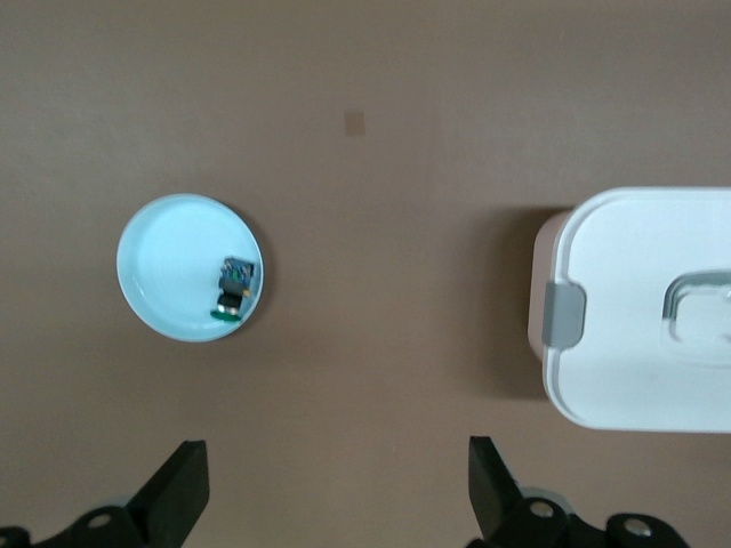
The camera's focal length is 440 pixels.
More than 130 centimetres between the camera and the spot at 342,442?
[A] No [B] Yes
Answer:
[A]
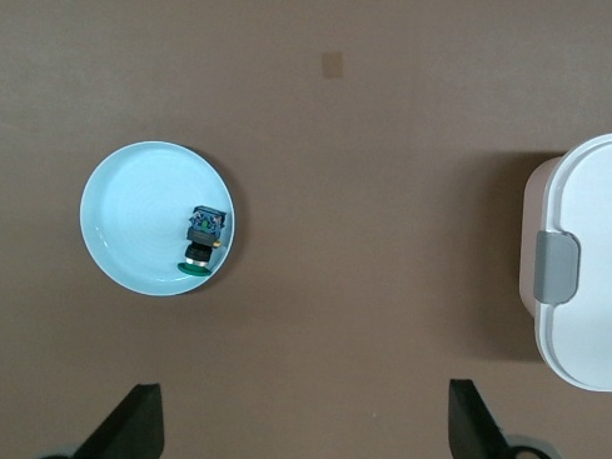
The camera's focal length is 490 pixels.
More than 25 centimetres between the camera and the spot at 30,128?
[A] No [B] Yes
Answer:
[B]
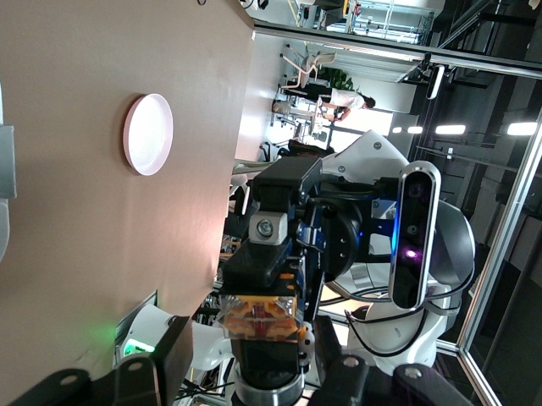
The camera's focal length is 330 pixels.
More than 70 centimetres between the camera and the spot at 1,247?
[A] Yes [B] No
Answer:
[B]
